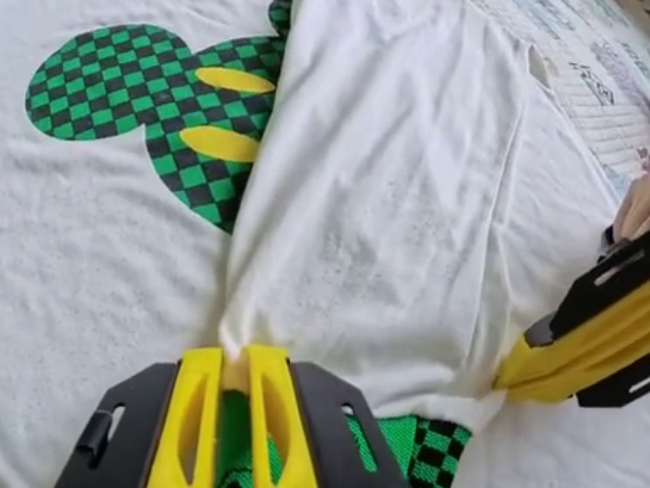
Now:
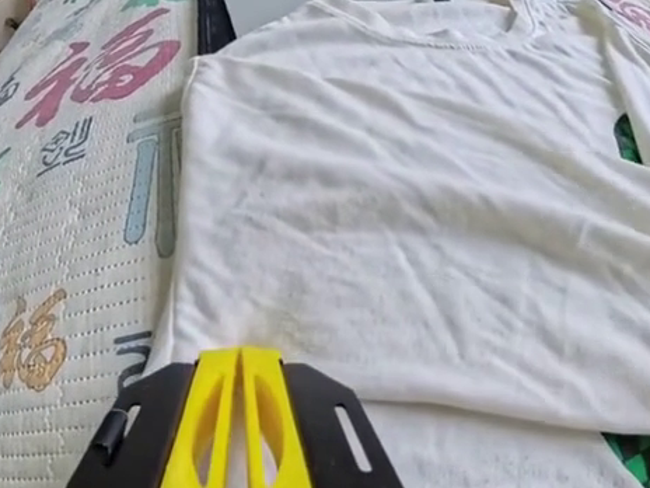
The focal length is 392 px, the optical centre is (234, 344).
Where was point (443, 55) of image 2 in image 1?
out of view
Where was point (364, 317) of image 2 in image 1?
[10, 149]
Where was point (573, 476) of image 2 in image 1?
[144, 222]
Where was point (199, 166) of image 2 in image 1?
out of view
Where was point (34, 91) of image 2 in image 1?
out of view
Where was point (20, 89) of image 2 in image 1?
out of view
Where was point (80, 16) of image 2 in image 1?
out of view
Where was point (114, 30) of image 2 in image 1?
out of view
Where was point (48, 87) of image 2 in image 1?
out of view
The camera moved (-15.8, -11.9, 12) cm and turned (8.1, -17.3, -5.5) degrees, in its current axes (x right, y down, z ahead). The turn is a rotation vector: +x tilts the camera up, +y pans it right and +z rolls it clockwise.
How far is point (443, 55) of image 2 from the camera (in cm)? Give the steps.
In image 1: out of view, so can't triangulate
Depth by eye ≈ 28.3 cm
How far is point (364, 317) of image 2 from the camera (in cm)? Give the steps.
In image 1: (10, 149)
Lens distortion: too large to triangulate
Depth by eye ≈ 22.2 cm
